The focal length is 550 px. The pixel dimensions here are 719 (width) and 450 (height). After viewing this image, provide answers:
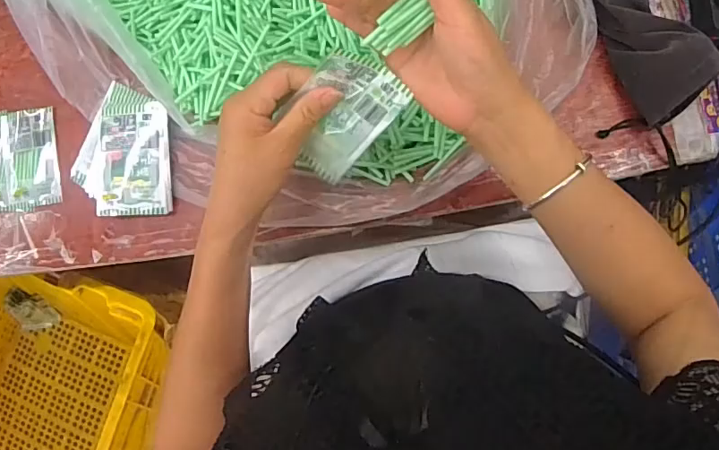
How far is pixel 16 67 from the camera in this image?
1.659ft

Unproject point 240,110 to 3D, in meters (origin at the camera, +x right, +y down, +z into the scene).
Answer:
(-0.083, -0.079, 0.371)

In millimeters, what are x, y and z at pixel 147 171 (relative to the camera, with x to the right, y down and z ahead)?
(-195, -46, 478)

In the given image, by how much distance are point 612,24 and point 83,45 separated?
0.503 m

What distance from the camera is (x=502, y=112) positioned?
1.108ft

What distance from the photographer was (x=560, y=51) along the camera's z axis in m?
0.410

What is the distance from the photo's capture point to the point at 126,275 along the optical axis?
0.828 m

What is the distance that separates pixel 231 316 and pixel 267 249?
0.251 meters

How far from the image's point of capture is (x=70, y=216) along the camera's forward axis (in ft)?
1.638

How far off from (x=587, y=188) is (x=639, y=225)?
47 mm

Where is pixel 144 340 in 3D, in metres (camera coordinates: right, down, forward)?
(-0.267, 0.151, 0.644)

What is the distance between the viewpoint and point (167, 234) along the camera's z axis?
0.495 metres

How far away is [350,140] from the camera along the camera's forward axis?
400 mm

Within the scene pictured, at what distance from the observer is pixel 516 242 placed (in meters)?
0.607

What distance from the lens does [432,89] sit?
0.358m

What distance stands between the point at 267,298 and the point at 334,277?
7.9cm
